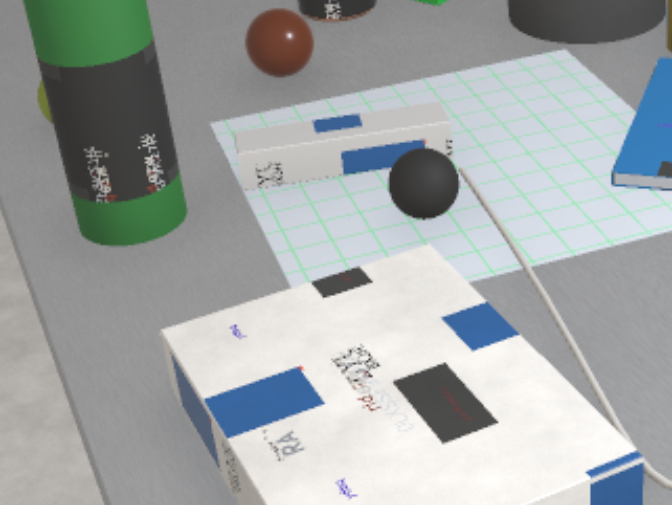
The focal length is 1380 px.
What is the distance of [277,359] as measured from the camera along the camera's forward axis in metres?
0.875

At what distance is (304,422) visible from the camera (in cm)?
81.7

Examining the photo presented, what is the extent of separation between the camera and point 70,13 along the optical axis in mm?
1021

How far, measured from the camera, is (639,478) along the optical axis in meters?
0.762

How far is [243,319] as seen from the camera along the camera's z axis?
0.918m

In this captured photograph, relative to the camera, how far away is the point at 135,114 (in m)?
1.072

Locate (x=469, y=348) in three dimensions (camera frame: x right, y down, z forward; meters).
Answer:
(0.084, 0.060, 0.860)

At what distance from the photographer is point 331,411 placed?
82.3 cm

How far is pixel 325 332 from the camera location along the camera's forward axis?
894 millimetres
